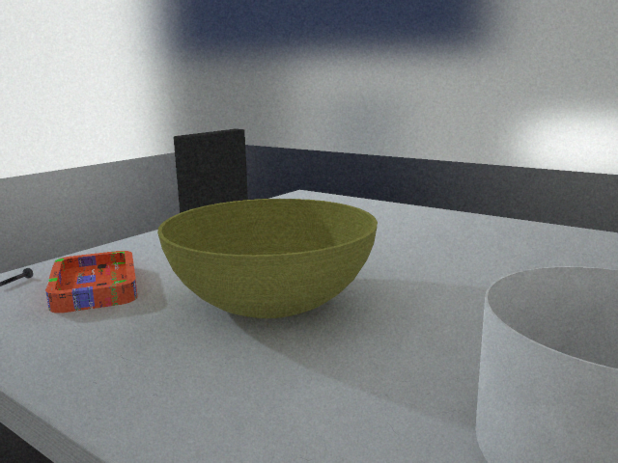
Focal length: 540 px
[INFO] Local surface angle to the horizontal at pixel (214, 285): 68 degrees
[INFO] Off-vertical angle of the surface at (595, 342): 0 degrees
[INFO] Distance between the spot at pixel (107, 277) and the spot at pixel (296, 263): 21.8 cm
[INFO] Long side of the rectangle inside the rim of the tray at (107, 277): 8.5 cm
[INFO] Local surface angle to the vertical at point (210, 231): 20 degrees
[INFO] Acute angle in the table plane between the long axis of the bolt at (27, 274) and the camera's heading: 21 degrees
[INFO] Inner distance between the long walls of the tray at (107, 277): 5.5 cm
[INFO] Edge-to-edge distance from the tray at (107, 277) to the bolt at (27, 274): 2.2 cm
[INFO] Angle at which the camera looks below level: 16 degrees
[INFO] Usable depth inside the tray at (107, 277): 1.0 cm
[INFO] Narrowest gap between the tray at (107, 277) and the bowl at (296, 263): 4.2 cm
